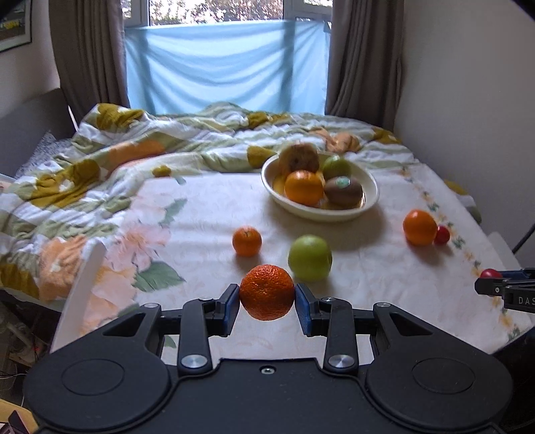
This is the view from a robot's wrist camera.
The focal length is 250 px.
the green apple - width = 5 cm.
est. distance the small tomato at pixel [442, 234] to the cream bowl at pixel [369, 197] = 14 cm.
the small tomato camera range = 32 cm.
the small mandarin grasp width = 4 cm.
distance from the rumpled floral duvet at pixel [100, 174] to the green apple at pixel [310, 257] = 90 cm.
